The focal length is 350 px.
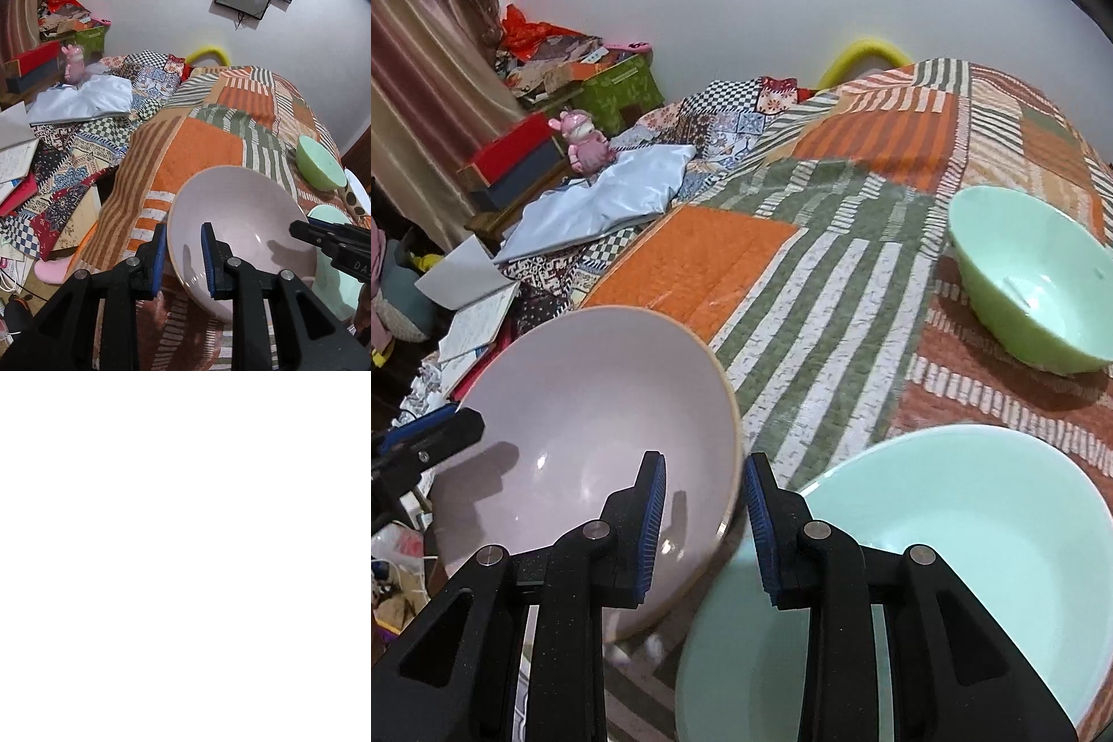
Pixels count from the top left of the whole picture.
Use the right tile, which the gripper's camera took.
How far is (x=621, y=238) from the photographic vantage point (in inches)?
20.76

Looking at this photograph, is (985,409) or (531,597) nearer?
(531,597)

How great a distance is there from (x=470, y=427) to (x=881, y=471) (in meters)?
0.178

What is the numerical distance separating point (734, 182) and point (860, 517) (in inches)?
12.10

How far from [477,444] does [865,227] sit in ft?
0.933

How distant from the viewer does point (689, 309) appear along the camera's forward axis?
0.218 metres

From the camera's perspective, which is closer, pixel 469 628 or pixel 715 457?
pixel 469 628

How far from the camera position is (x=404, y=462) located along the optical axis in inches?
3.45

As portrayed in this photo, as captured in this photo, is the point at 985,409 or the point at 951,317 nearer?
the point at 985,409

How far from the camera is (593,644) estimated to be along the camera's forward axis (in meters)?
0.042

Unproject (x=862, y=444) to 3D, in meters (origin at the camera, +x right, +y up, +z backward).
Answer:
(0.054, -0.032, -0.148)

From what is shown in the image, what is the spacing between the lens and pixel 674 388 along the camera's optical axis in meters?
0.147

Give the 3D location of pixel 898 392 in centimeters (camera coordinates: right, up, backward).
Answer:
(7.5, -1.0, -15.6)

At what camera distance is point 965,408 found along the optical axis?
5.65 inches

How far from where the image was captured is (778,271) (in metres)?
0.223

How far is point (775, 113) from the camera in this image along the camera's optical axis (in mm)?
715

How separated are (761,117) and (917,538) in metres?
0.924
